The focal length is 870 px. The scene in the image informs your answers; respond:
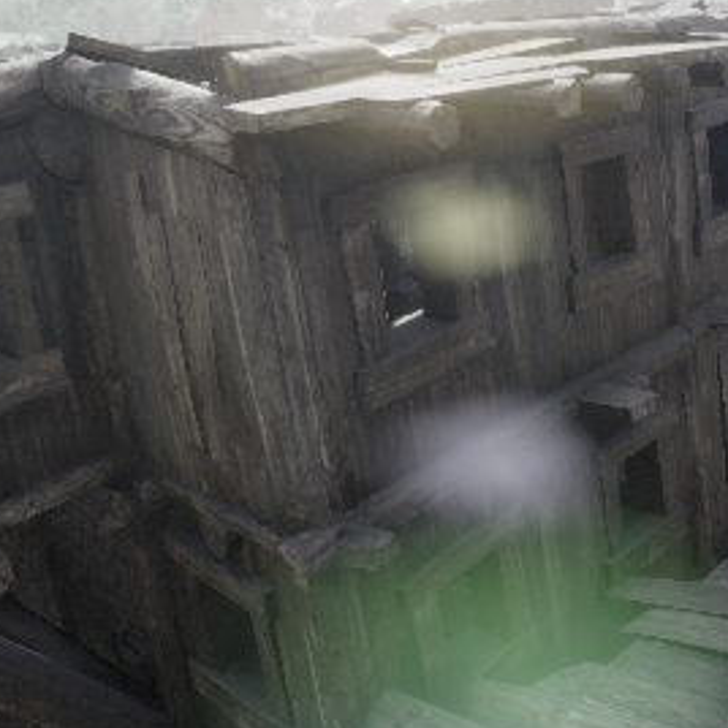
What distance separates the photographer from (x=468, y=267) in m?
6.32

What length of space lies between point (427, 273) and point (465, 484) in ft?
5.25

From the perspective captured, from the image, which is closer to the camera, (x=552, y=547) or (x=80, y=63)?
(x=80, y=63)

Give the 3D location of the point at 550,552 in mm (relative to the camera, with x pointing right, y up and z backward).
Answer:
(1633, -1608, -7399)

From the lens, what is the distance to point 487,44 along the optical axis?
6166 mm

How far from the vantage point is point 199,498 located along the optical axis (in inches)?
256

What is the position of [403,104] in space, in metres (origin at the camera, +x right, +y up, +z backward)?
(0.22, 1.34, -4.43)

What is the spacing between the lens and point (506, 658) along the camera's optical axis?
7035 millimetres

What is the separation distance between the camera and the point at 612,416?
6.96 meters

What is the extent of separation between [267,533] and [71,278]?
8.46 ft

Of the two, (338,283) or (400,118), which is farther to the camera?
(338,283)

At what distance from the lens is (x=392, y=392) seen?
592cm

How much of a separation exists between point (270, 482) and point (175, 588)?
2.23 m

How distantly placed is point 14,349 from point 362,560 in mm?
3041

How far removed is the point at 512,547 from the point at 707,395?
3267 mm

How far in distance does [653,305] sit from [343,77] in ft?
13.6

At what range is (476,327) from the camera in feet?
21.0

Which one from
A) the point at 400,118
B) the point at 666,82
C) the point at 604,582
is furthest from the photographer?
the point at 604,582

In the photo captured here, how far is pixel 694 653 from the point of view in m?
6.37

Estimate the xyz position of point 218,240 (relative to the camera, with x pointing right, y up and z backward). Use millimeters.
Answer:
(-857, 776, -5487)

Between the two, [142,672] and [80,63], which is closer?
[80,63]

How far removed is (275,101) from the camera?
4.72 metres

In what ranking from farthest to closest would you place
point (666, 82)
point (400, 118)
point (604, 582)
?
point (604, 582), point (666, 82), point (400, 118)
